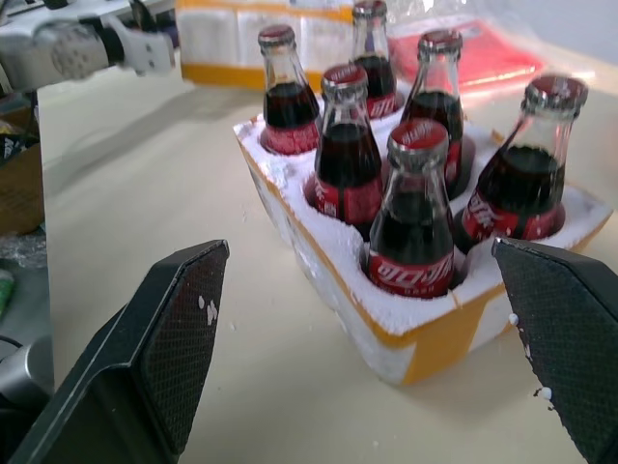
Query: Give me the range from the camera to point x=398, y=112. Answer in millimetres. A rough figure will do. Tell me briefly.
Result: Its depth is about 344 millimetres.
Query: depth of point x=368, y=154
Answer in millimetres. A rough figure will do. Tell me briefly.
Result: That's 251 millimetres.
Query: If I'm looking through this camera, how far away is point x=469, y=294 in millimetres? A rough figure will do. Tell me briefly.
Result: I'd estimate 210 millimetres.
Query: Looking at this photo, is point x=78, y=64 farther from the camera than point x=346, y=228?
Result: yes
Query: Measure point x=204, y=284 to point x=346, y=228, straight line. Answer in millimetres. A rough figure will do. Tell me briefly.
Result: 179 millimetres
Query: I'd like the distance from the camera to point x=414, y=270. Answer in millimetres. A rough figure will do. Tell me briefly.
Result: Close to 207 millimetres.
Query: Could you estimate how far point x=204, y=284 is from the camera in millimetres? A rough figure will do. Tell me briefly.
Result: That's 83 millimetres.
Query: Give me the direct distance from point x=414, y=270 to point x=398, y=112. Answer in millimetres. A rough figure will do. Tell me briefly.
Result: Estimated: 190 millimetres.
